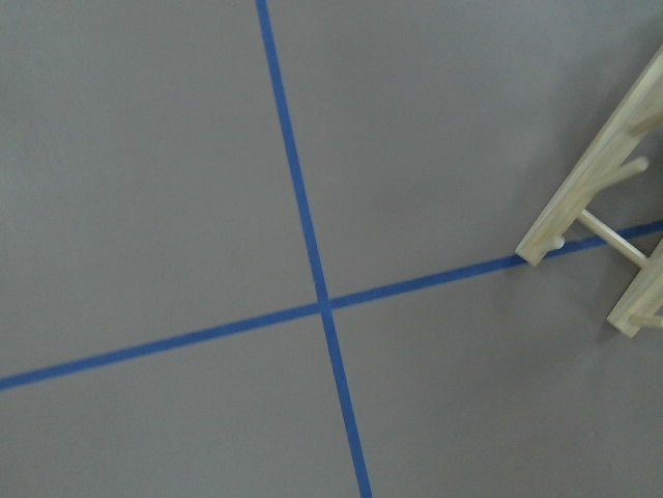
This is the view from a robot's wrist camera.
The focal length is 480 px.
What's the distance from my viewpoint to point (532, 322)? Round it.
43 centimetres

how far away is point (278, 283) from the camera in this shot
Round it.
43 centimetres

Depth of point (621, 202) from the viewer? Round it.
43 centimetres

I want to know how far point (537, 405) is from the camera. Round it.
42 centimetres

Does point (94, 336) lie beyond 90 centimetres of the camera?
No

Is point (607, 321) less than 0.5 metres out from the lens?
Yes

